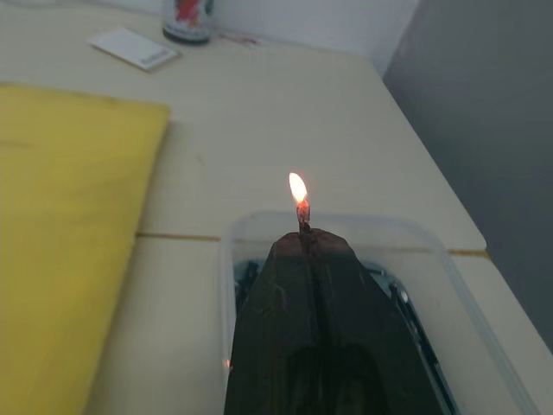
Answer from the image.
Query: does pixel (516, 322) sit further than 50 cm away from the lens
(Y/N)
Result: N
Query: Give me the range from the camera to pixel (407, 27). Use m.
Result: The camera is 0.533 m from pixel (407, 27).
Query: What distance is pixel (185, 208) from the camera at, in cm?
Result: The camera is 24.2 cm from pixel (185, 208).
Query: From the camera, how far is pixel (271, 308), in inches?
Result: About 2.6 in.
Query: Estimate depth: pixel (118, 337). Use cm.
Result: About 17.2 cm.
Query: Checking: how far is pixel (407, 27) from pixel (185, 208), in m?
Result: Roughly 0.494 m in a straight line.
